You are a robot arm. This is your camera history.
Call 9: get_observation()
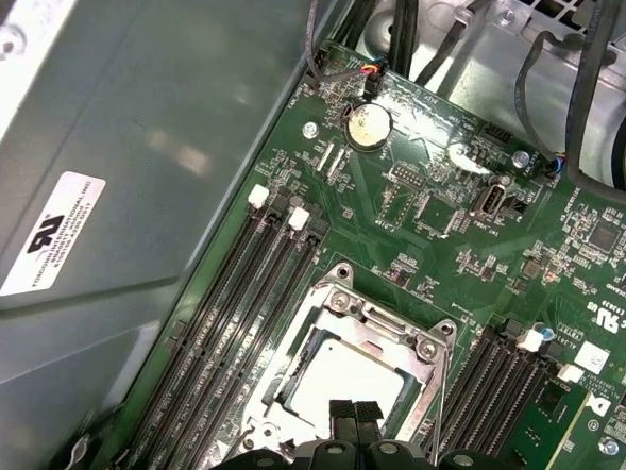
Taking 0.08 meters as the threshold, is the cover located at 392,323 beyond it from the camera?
Yes
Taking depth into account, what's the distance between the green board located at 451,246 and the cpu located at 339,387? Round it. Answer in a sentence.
The Euclidean distance from the green board located at 451,246 to the cpu located at 339,387 measures 0.08 meters.
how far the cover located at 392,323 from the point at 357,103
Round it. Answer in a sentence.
The distance of the cover located at 392,323 from the point at 357,103 is about 0.11 meters.
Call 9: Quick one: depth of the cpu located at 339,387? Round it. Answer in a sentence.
The distance from the camera to the cpu located at 339,387 is 0.19 meters.
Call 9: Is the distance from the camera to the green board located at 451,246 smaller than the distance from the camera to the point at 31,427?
No
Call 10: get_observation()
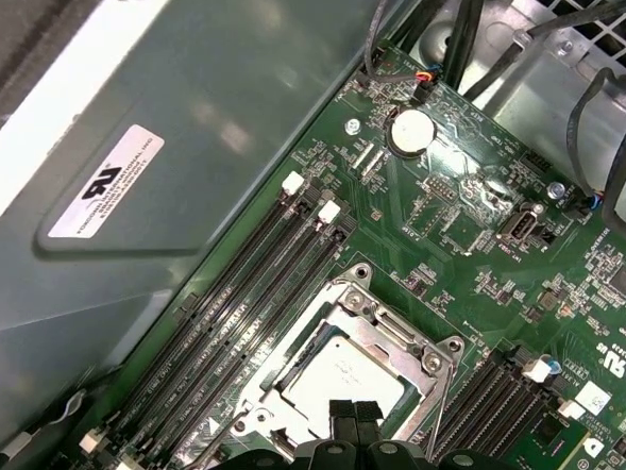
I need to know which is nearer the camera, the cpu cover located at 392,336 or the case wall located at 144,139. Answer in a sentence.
Looking at the cpu cover located at 392,336 and the case wall located at 144,139, the camera sits closer to the case wall.
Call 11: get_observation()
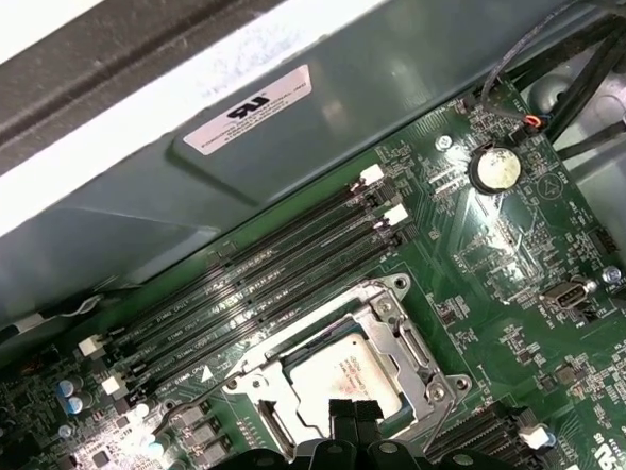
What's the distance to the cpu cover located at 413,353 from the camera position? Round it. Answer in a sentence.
The distance between the lens and the cpu cover located at 413,353 is 0.19 meters.
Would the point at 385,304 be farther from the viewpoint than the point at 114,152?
Yes
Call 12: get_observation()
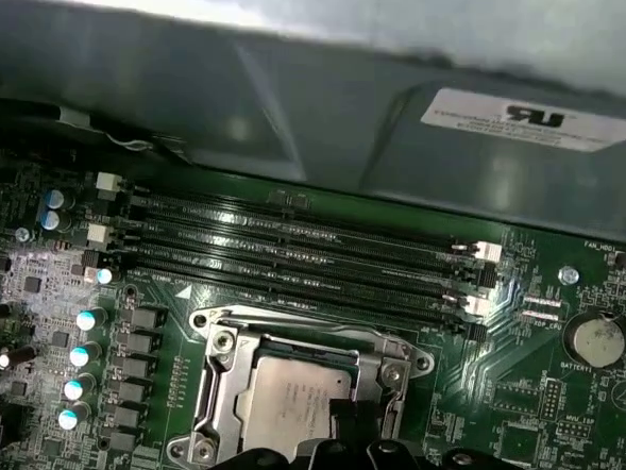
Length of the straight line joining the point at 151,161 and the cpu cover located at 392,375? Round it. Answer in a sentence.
The point at 151,161 and the cpu cover located at 392,375 are 0.13 meters apart.
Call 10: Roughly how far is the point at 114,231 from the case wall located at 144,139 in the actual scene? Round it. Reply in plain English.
Straight-line distance, the point at 114,231 to the case wall located at 144,139: 0.03 meters.
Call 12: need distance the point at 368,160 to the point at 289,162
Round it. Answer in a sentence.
Taking depth into account, the point at 368,160 and the point at 289,162 are 0.04 meters apart.
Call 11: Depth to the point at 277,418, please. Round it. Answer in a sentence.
In camera coordinates, the point at 277,418 has a depth of 0.19 meters.
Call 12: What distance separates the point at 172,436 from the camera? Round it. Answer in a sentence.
The point at 172,436 has a depth from the camera of 0.18 meters.
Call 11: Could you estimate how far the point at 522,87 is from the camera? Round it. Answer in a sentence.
Along the camera's viewing axis, the point at 522,87 is 0.21 meters out.
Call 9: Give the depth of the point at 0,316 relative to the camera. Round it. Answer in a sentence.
The point at 0,316 appears at a camera distance of 0.09 meters.
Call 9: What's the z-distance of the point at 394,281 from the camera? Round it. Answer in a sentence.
Along the camera's viewing axis, the point at 394,281 is 0.20 meters out.
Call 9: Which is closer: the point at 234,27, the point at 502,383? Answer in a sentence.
Looking at the point at 234,27 and the point at 502,383, what sits nearer the lens is the point at 234,27.
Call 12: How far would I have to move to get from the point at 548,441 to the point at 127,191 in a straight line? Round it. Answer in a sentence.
A string stretched from the point at 548,441 to the point at 127,191 would measure 0.20 meters.
